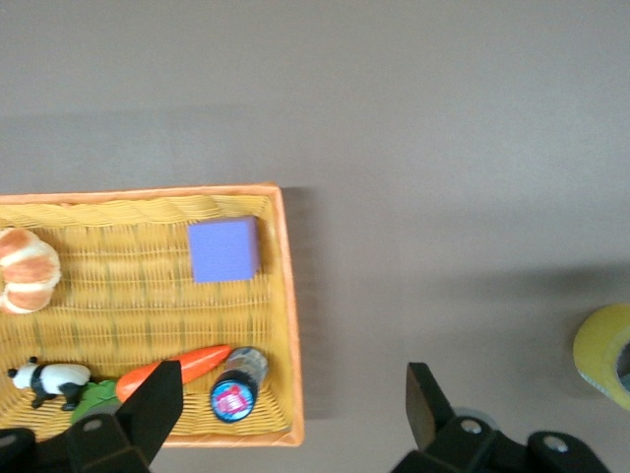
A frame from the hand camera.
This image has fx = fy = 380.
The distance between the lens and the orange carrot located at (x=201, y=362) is 44.3 cm.
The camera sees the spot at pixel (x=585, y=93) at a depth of 42.5 cm.
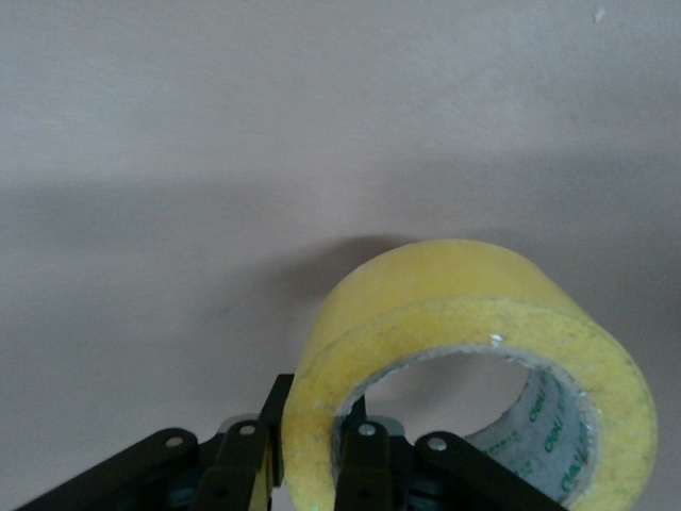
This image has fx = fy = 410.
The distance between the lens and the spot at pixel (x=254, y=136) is 18.4 cm.
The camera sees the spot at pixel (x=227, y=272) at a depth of 20.0 cm.
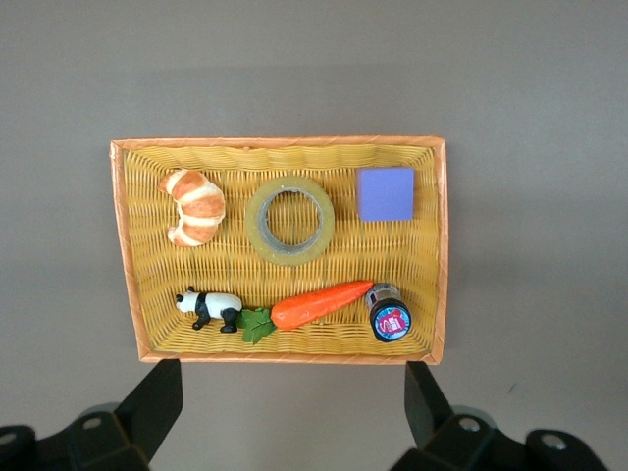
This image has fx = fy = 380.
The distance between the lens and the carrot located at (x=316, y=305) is 50.7 cm.
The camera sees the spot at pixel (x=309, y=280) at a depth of 53.1 cm.
